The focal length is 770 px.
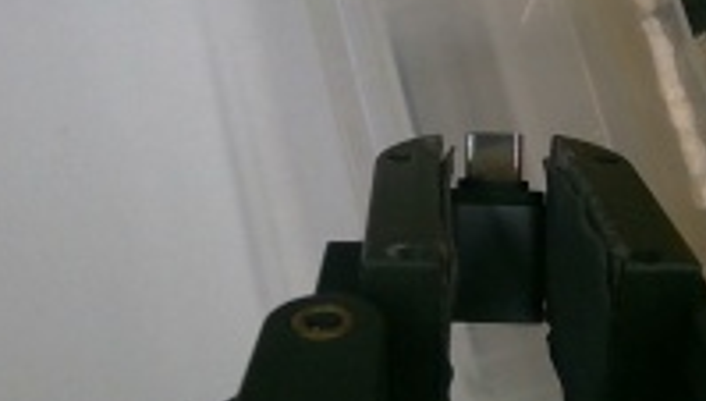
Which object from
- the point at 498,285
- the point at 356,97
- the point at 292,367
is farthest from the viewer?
the point at 356,97

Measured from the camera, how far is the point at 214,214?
25.8 cm

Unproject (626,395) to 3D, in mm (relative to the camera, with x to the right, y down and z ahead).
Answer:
(24, 17, 68)

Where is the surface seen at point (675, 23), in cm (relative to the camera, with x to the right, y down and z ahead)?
(7.3, -4.0, 16.5)

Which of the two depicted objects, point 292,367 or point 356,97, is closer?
point 292,367

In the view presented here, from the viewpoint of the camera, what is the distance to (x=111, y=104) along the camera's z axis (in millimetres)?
264

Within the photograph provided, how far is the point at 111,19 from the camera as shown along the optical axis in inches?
10.52

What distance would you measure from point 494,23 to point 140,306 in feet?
0.497

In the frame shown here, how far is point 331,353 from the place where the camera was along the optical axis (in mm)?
62

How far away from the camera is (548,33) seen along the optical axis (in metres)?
0.262

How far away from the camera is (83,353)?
0.254 meters

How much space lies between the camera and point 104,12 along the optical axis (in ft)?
0.878

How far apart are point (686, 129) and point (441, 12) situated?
11.7cm

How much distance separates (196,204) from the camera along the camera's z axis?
0.848 feet

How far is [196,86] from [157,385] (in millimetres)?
97

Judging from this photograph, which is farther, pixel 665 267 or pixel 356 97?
pixel 356 97

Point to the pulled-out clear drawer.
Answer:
[519,19]

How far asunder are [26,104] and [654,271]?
0.243 m
